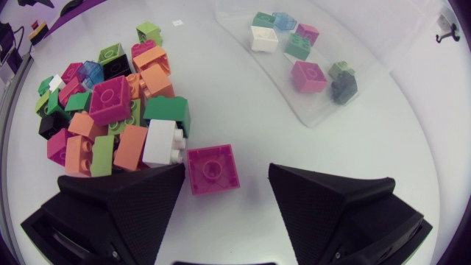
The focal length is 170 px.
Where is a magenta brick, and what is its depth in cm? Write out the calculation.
Position in the image: (212, 169)
Endpoints: (208, 147), (215, 192)
Apparent span = sqrt((215 - 208)^2 + (192 - 147)^2) = 46 px
True span: about 3.1 cm
Distance = focal length * true span / apparent span = 170 * 3.1 / 46 = 11.5 cm
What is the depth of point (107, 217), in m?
0.034
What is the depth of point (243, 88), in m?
0.173
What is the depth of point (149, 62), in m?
0.140
